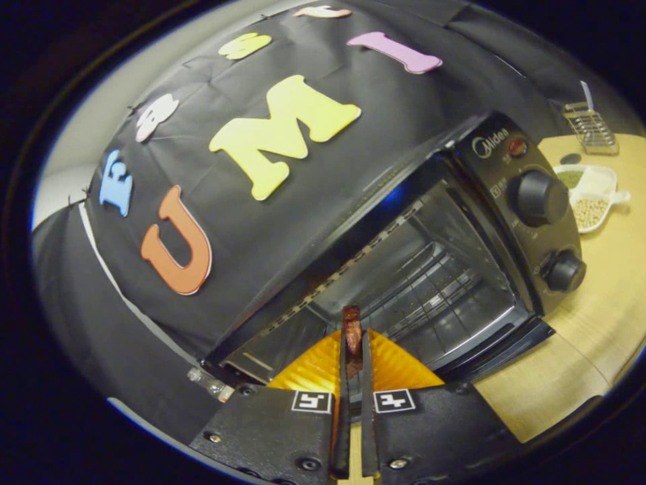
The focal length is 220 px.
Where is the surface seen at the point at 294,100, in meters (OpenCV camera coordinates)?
(-0.101, -0.454, 0.478)

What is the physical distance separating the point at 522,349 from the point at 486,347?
37mm

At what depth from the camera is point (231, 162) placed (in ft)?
1.737

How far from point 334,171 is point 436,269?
35.1 centimetres

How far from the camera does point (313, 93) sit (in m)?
0.465

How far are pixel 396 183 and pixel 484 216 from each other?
0.180 ft

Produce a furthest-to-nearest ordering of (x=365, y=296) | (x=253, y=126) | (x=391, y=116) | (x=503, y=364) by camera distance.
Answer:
(x=253, y=126)
(x=391, y=116)
(x=365, y=296)
(x=503, y=364)

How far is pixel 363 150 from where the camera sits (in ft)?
1.546

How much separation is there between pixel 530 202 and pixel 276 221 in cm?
51.3

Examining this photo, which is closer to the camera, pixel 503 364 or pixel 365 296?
pixel 503 364

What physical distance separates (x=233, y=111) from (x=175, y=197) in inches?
13.80

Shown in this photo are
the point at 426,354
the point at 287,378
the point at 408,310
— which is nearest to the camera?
the point at 287,378

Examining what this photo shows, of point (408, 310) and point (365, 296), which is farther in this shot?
point (365, 296)

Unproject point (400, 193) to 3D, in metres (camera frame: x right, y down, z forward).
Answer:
(0.037, -0.028, 0.099)

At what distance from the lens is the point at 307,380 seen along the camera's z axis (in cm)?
7.7

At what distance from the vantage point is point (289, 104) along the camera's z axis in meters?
0.483

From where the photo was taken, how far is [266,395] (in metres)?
0.058

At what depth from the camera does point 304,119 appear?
19.05 inches

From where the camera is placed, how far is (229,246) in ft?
1.826

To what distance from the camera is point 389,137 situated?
1.483 ft

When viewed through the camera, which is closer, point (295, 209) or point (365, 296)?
point (365, 296)

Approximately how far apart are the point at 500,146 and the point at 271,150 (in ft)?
1.765

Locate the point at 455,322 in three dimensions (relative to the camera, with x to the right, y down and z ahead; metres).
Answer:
(0.131, 0.094, 0.174)
